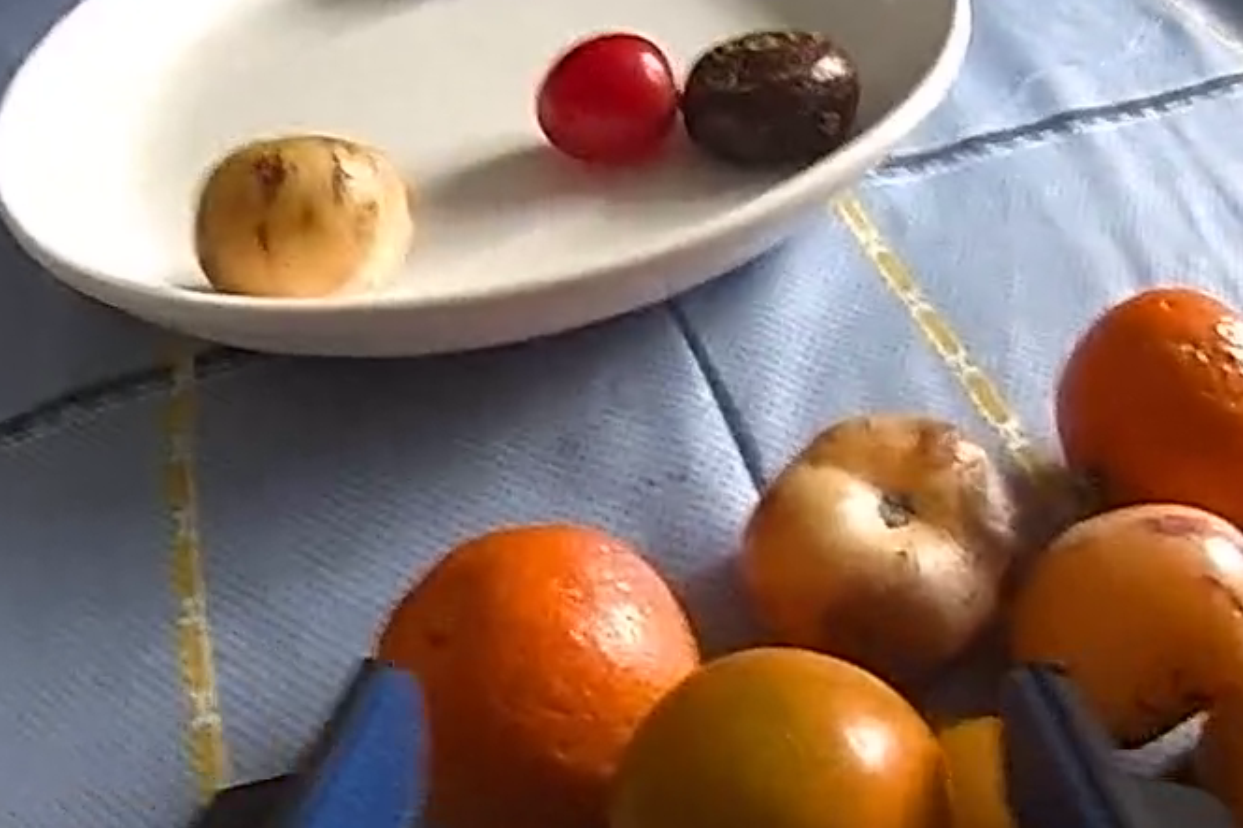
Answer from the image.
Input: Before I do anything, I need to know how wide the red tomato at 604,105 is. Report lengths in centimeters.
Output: ~3.2 centimeters
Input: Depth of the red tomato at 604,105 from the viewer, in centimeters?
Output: ~25.4 centimeters
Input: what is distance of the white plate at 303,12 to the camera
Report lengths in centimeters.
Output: ~34.0 centimeters
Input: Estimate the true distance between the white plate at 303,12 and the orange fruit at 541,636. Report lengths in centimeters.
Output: ~27.3 centimeters
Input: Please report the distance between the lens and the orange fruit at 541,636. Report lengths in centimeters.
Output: ~14.3 centimeters
